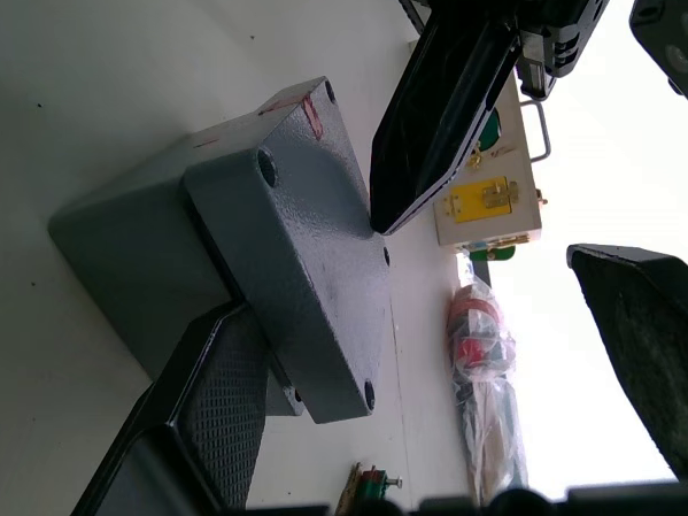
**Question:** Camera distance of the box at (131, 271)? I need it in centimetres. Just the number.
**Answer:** 9.6

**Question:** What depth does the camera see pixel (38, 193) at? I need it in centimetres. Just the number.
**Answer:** 9.2

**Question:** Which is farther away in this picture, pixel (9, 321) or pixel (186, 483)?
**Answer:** pixel (9, 321)

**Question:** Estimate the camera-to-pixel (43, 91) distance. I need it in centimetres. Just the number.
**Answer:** 9.6

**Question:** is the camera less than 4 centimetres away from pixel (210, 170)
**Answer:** no

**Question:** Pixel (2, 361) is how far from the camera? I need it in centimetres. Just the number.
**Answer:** 8.1

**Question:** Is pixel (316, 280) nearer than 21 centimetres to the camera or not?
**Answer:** yes

